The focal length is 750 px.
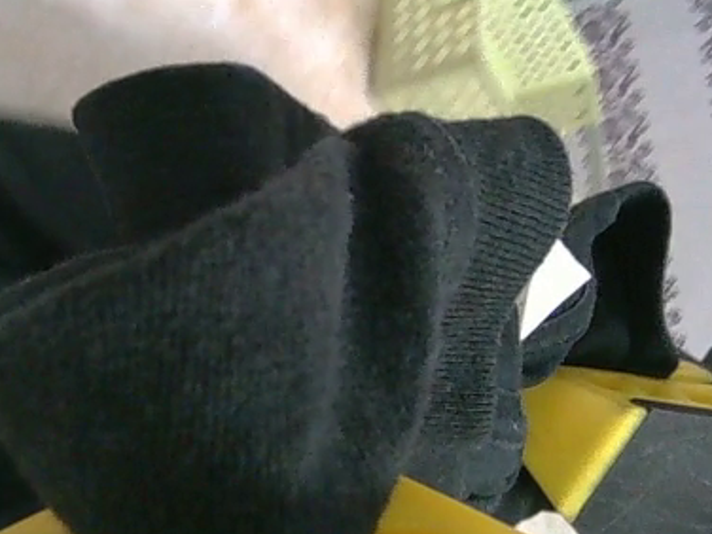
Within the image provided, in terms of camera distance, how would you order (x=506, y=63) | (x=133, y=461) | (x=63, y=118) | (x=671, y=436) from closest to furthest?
(x=133, y=461), (x=671, y=436), (x=63, y=118), (x=506, y=63)

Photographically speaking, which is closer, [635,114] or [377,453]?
[377,453]

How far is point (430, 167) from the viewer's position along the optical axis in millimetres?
74

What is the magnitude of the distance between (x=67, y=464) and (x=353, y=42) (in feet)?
1.541

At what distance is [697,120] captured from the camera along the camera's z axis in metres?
0.805

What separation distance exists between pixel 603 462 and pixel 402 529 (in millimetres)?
138

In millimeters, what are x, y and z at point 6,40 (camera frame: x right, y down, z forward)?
(-126, -82, 250)

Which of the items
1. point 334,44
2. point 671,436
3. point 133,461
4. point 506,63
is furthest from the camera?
point 506,63

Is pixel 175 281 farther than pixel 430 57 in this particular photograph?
No

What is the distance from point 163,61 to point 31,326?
29.7 cm

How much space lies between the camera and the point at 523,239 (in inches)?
3.63

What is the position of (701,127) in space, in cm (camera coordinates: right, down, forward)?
(35.1, -14.4, 80.2)

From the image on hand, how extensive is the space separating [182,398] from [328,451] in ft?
0.051

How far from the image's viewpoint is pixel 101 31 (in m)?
0.293

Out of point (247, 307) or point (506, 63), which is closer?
point (247, 307)

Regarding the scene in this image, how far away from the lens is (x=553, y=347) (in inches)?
7.51

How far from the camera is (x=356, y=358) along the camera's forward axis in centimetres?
6.7

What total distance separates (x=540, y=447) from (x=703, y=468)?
3.8 cm

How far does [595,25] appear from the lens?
87.1 cm

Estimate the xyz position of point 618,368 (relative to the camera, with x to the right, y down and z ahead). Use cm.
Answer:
(7.2, 2.8, 22.1)

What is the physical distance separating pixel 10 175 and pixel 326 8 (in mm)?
283

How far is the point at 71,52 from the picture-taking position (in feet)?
0.907

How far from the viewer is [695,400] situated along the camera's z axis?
8.08 inches
